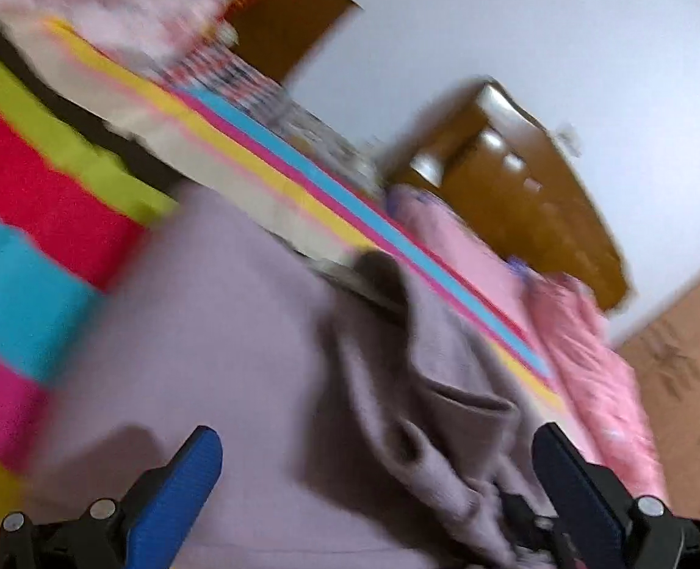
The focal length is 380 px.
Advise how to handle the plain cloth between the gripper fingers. Pinch a raised fold and lift gently.
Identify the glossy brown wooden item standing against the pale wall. It looks like the headboard of a bed.
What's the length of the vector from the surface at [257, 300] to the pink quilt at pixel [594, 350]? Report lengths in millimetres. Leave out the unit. 1384
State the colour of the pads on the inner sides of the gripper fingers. The pads on the gripper fingers are blue.
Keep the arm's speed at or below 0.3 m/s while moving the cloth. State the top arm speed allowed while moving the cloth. The top arm speed allowed is 0.3 m/s.
